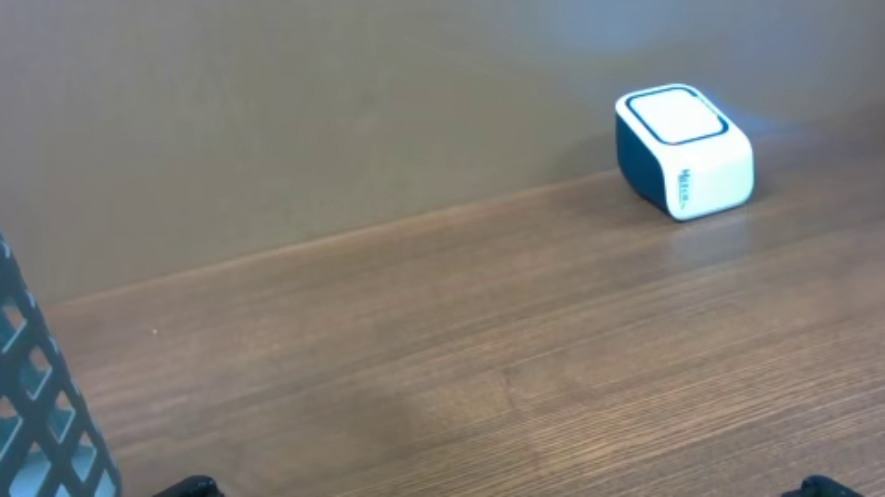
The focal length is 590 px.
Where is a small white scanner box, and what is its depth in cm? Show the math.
Position in the image: (683, 148)
Edges: (620, 163), (747, 138)
Apparent size = √((747 − 620)² + (163 − 138)²) = 129 px
Actual size ≈ 11.6 cm
Distance = focal length × actual size / apparent size = 590 × 11.6 / 129 = 53.1 cm
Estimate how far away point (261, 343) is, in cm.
44.9
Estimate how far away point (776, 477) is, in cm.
28.6
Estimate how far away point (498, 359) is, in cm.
39.5
